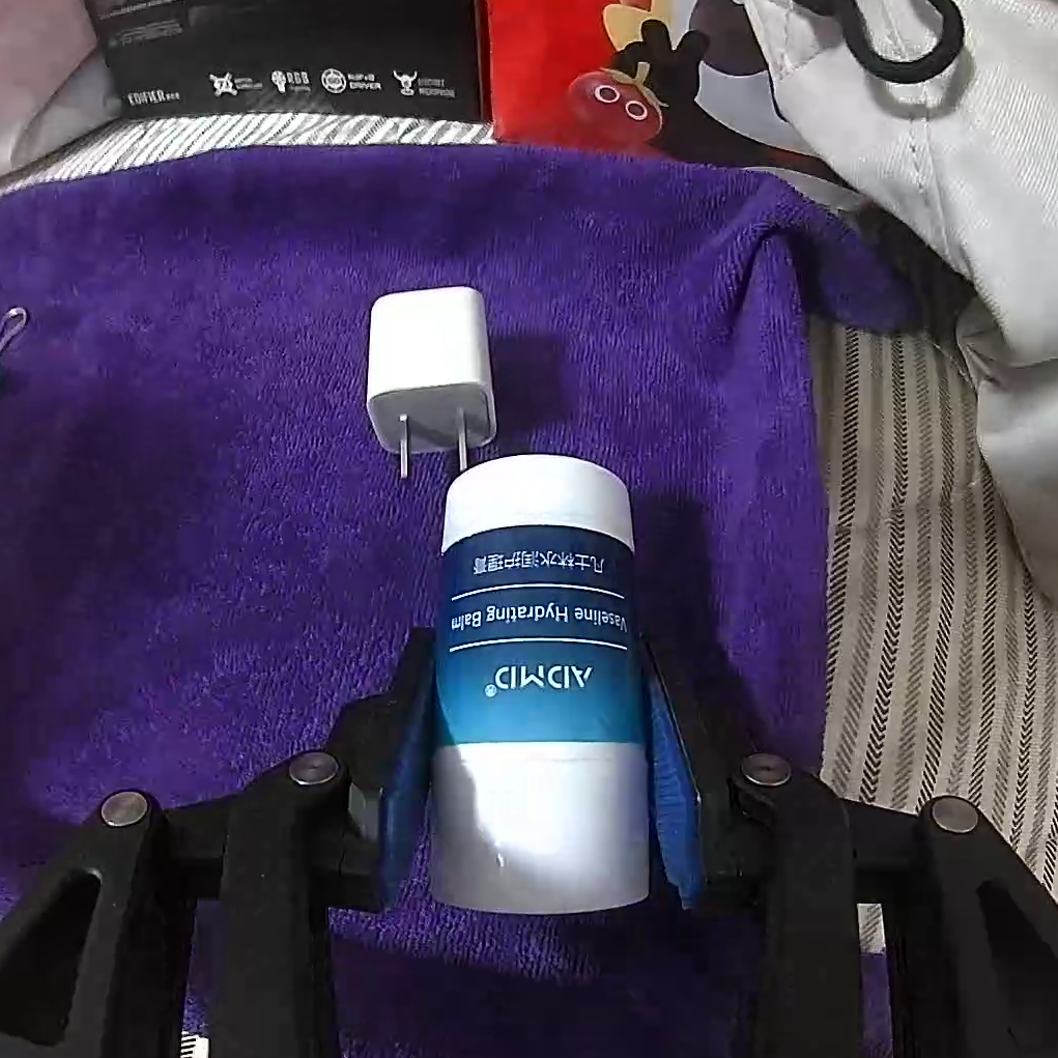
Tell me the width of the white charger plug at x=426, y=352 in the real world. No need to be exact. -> Maybe 3 centimetres.
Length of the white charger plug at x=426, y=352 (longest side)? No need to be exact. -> 4 centimetres, roughly.
